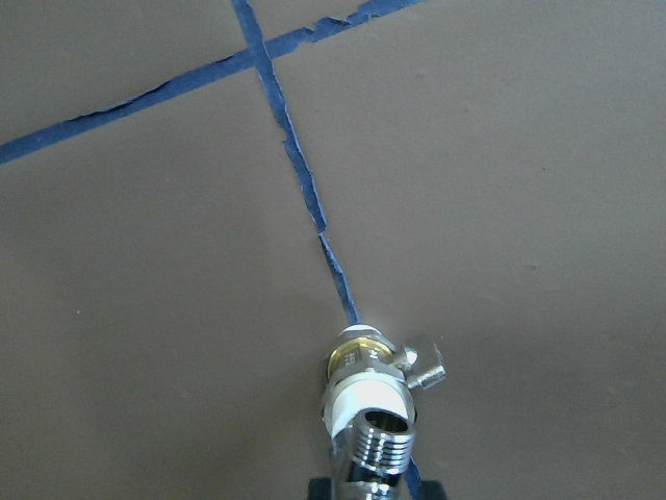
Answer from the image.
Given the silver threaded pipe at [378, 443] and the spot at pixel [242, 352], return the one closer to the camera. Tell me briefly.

the silver threaded pipe at [378, 443]

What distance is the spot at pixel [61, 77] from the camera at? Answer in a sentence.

The camera is 27.0 centimeters from the spot at pixel [61, 77].

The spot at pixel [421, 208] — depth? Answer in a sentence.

It's roughly 27.7 centimeters from the lens.

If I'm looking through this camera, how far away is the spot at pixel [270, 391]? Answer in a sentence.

It's about 29.5 centimeters away.

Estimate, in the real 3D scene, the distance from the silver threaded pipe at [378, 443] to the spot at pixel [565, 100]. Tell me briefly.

Around 21.2 centimeters, point to point.

